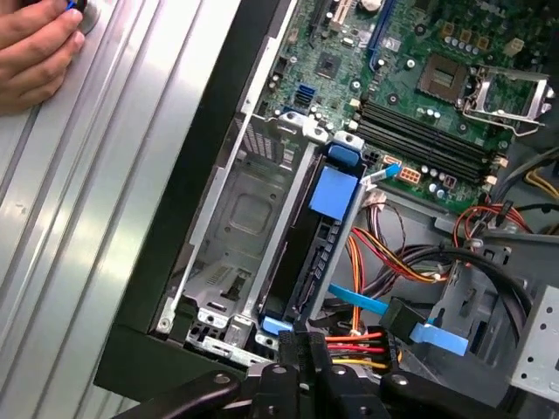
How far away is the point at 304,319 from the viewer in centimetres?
20.8

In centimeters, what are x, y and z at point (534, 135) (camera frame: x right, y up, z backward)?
(24.8, 7.6, -33.1)

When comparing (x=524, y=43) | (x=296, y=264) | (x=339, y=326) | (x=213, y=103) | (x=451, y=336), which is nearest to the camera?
(x=451, y=336)

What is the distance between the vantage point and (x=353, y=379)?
4.03 inches

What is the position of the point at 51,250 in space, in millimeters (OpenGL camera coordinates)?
(-238, -38, -356)

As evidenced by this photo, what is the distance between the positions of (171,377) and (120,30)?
34.6 cm

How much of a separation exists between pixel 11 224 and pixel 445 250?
42.6 cm

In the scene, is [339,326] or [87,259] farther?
[87,259]

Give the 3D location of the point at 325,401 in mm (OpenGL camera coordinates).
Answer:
(13, -55, -100)

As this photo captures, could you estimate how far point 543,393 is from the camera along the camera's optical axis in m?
0.195

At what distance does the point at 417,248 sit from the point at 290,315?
16.0 cm

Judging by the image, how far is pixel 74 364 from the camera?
1.168ft

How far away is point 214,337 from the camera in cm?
19.6

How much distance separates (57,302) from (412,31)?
45.7cm

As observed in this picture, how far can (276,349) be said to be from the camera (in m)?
0.196

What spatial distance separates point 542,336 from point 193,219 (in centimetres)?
20.7

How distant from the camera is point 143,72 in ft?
1.172

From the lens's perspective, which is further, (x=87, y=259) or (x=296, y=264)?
(x=87, y=259)

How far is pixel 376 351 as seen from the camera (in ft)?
0.563

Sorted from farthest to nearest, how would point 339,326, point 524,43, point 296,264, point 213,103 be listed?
point 524,43
point 339,326
point 296,264
point 213,103

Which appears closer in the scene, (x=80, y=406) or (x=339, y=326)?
(x=339, y=326)

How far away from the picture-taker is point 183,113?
0.358 metres
